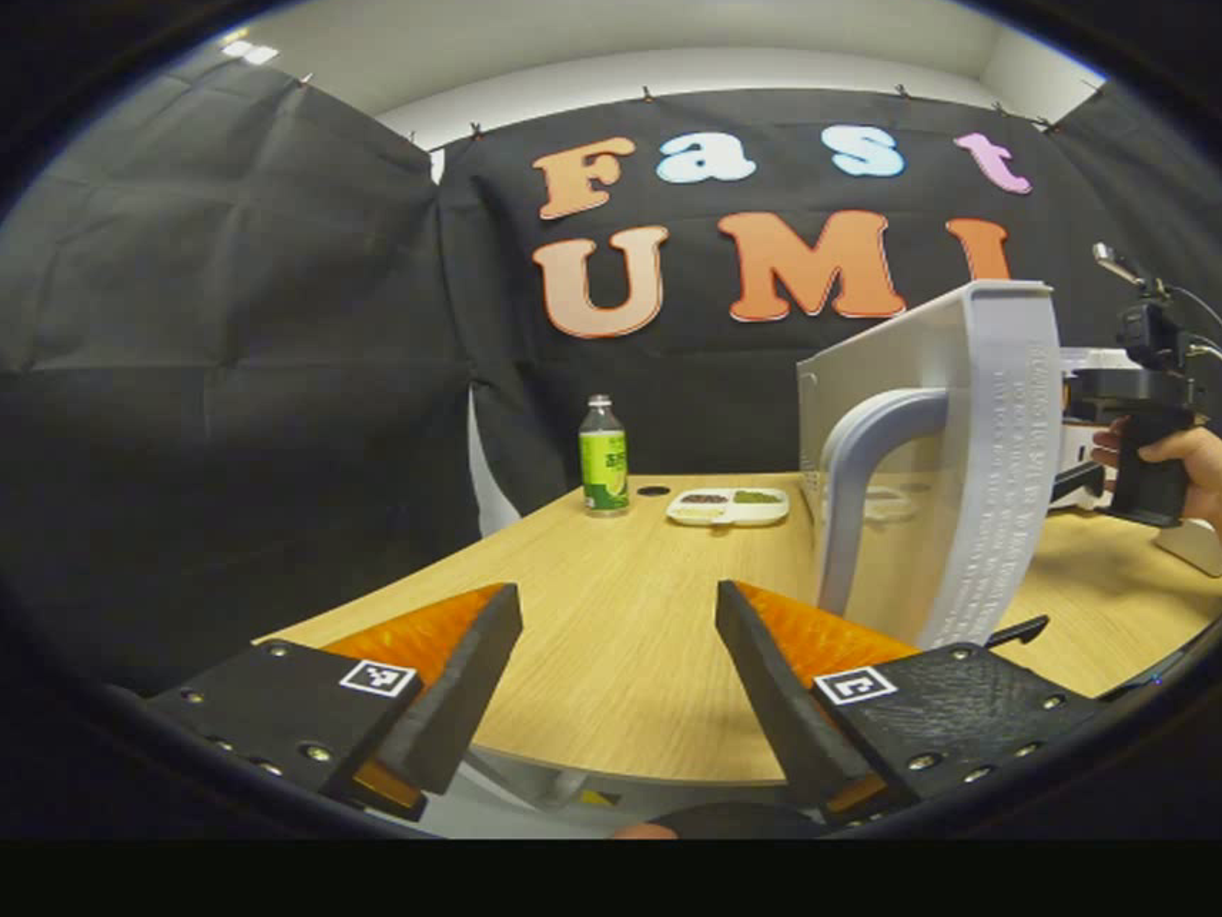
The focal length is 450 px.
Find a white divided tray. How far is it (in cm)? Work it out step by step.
Pixel: (687, 512)
Edges: (668, 506), (789, 506)
Size in the image = 789 - 668 = 121 px
Physical size ~ 17.1 cm
Depth = focal length * physical size / size in the image = 450 * 17.1 / 121 = 63.6 cm
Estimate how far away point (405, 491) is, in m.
0.889
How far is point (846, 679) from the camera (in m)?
0.069
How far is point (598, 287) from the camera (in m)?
0.963
